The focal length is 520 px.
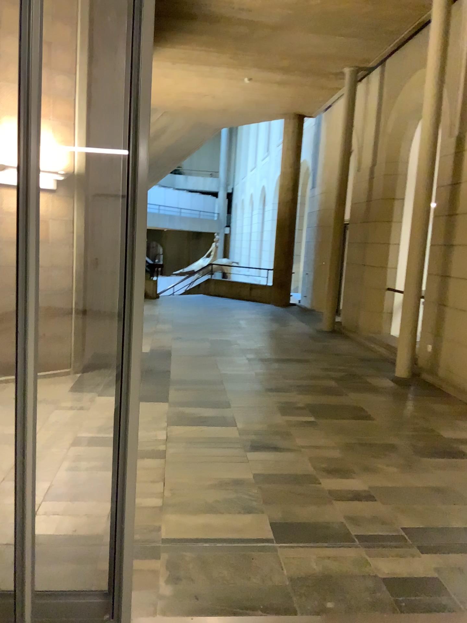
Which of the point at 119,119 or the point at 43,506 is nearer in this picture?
the point at 43,506

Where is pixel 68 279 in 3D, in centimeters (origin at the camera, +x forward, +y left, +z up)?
(164, 52, 8)

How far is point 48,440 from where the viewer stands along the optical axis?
5.36ft

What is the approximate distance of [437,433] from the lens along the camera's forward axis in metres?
4.54

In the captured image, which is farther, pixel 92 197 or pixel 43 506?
pixel 92 197

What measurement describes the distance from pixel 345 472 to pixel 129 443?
7.41 feet

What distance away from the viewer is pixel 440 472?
3.77 meters

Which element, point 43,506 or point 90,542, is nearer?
point 43,506

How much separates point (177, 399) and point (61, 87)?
3818 millimetres

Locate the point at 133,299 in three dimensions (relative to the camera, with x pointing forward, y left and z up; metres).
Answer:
(1.75, 0.33, 0.02)

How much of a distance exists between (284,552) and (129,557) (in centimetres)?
104

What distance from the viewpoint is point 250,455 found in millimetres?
3848

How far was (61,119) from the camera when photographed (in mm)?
1512

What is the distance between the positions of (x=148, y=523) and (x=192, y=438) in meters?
1.27

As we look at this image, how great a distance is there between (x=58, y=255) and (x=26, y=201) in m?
0.20

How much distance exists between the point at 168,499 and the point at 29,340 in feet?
6.41

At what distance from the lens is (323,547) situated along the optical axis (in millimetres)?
2705

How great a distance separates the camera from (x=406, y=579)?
8.18 feet

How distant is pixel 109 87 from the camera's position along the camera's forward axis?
1.81 meters

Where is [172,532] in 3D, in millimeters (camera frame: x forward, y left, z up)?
(2750, 318, -1211)

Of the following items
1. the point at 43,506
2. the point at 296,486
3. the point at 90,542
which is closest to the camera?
the point at 43,506

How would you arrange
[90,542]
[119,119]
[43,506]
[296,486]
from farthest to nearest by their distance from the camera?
1. [296,486]
2. [90,542]
3. [119,119]
4. [43,506]

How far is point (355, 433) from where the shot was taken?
4406 millimetres
